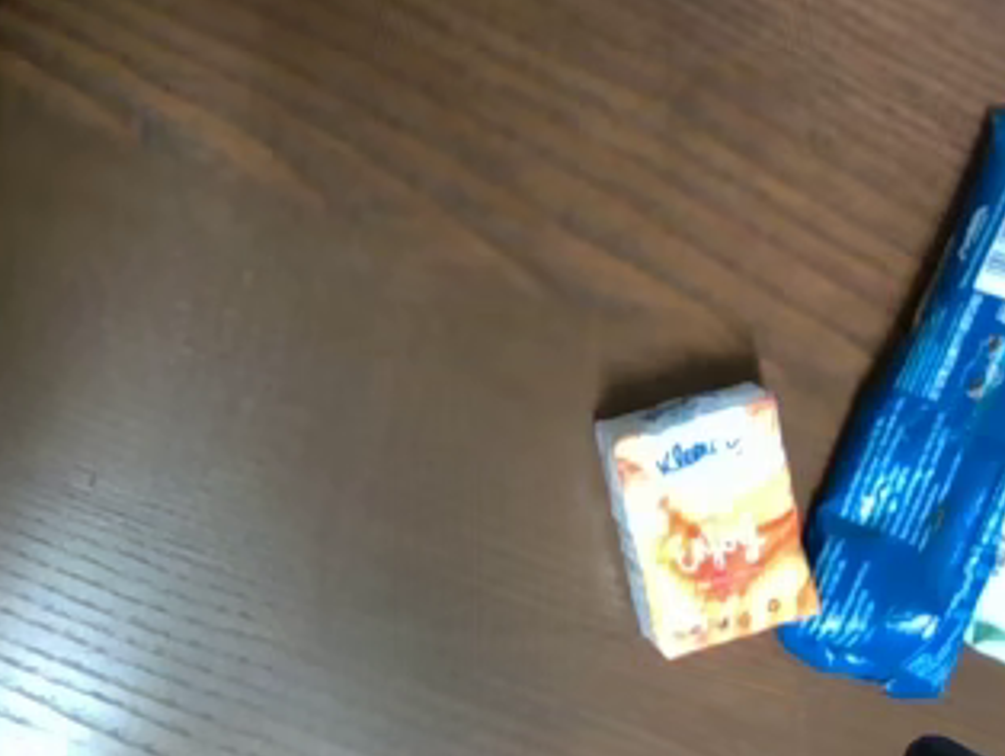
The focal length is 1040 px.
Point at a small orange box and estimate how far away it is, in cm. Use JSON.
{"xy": [689, 453], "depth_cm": 31.1}
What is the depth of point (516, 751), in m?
0.346
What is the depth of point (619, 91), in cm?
32.6
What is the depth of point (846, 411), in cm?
34.8
